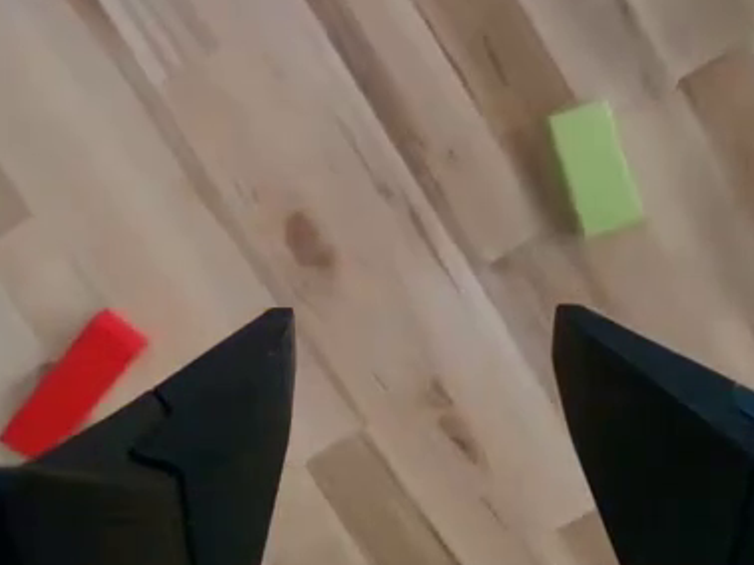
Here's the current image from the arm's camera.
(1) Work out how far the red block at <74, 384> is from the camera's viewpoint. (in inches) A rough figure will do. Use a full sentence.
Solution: The red block at <74, 384> has a depth from the camera of 13 inches.
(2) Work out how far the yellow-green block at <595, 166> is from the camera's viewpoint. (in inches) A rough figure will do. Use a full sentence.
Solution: The yellow-green block at <595, 166> has a depth from the camera of 12 inches.
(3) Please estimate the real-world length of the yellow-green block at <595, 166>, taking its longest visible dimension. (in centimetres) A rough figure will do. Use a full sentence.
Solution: The estimate for the length of the yellow-green block at <595, 166> is 6 centimetres.
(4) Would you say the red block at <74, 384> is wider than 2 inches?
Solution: No.
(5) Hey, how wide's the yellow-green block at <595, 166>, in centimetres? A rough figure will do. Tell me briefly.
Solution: The width of the yellow-green block at <595, 166> is 3 centimetres.
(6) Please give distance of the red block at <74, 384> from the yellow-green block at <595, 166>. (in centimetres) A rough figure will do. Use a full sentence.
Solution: The Euclidean distance from the red block at <74, 384> to the yellow-green block at <595, 166> measures 28 centimetres.
